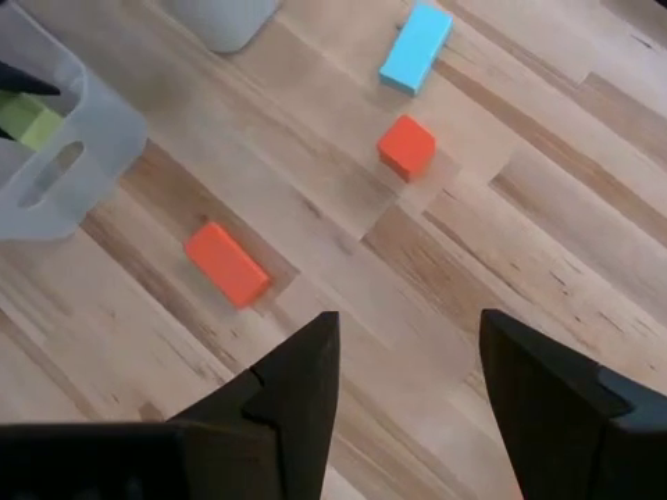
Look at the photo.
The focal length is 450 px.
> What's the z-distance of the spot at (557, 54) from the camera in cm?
Around 31.7 cm.
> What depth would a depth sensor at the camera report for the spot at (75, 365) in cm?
35.6 cm or so.
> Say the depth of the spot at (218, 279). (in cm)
Somewhere near 32.7 cm.
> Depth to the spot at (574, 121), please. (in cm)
Close to 30.9 cm.
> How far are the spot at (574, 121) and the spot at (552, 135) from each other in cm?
About 1.9 cm apart.
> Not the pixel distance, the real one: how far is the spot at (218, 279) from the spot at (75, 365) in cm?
Around 13.4 cm, point to point.
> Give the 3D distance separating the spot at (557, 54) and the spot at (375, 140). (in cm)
Somewhere around 14.8 cm.
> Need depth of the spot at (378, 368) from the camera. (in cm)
31.6 cm, roughly.
